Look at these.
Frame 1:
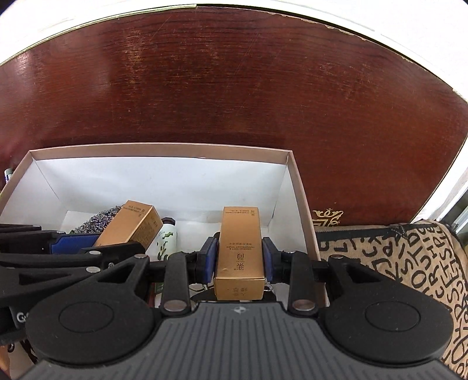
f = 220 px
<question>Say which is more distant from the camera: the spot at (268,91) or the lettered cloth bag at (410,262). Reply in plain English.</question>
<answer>The lettered cloth bag at (410,262) is more distant.</answer>
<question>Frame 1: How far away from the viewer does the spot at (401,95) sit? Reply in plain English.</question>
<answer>I'd estimate 15.5 centimetres.</answer>
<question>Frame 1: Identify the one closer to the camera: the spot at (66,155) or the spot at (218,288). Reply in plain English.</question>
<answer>The spot at (218,288) is closer to the camera.</answer>
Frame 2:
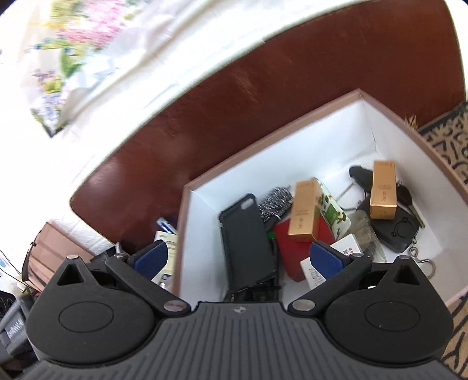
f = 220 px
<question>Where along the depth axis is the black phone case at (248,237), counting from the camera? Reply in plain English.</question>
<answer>Somewhere near 29.2 centimetres.</answer>
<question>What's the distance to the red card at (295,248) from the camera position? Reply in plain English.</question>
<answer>Roughly 26.3 centimetres.</answer>
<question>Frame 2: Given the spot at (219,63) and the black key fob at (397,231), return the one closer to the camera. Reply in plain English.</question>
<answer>The black key fob at (397,231) is closer to the camera.</answer>
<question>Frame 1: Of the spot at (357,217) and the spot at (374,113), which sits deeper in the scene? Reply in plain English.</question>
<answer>The spot at (357,217) is more distant.</answer>
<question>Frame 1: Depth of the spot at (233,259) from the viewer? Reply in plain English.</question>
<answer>It's 11.7 centimetres away.</answer>
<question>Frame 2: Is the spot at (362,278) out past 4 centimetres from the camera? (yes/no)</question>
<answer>Yes.</answer>
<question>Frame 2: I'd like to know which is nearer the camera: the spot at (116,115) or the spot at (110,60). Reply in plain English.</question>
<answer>Looks like the spot at (110,60).</answer>
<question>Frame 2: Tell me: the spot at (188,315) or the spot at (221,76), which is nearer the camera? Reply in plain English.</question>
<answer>Pretty sure it's the spot at (188,315).</answer>
